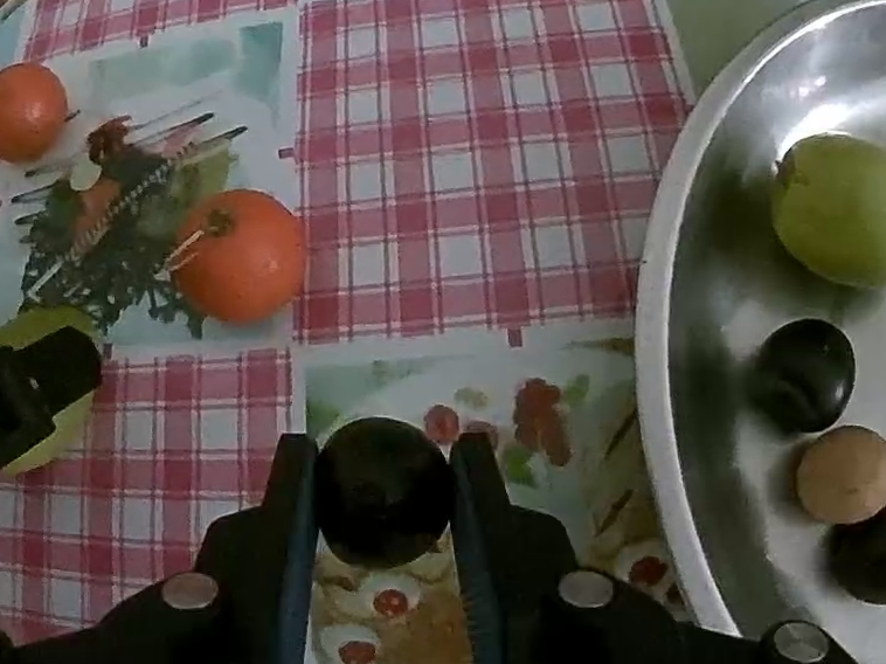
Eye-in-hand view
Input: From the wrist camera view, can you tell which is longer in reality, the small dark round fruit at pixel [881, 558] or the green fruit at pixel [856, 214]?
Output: green fruit
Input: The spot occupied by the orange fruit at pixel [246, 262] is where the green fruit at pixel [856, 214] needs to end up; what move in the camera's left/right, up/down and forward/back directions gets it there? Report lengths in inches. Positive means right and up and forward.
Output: -5.9, -0.5, 1.3
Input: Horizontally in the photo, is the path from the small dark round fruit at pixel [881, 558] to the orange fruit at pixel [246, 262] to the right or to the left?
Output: left
